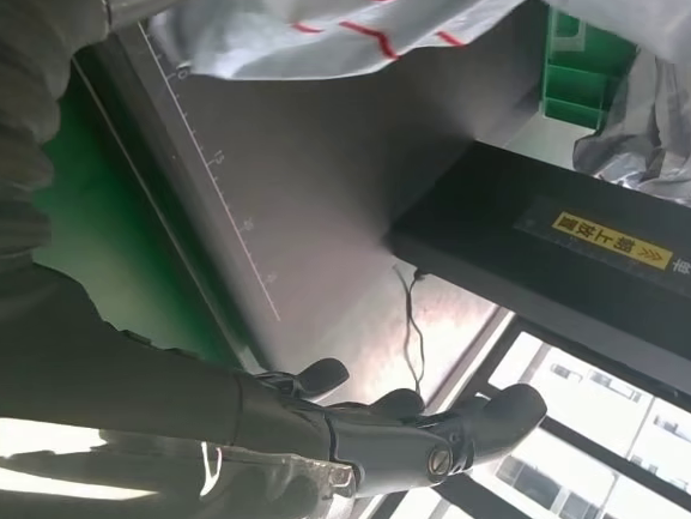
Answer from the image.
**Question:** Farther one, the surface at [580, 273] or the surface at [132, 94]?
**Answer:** the surface at [580, 273]

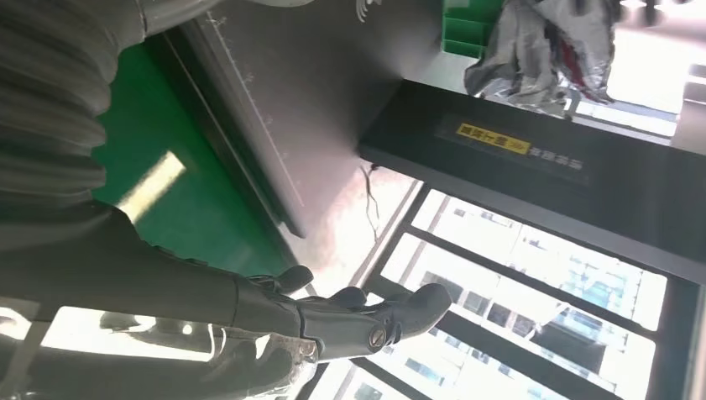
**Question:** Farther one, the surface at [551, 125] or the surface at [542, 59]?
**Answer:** the surface at [542, 59]

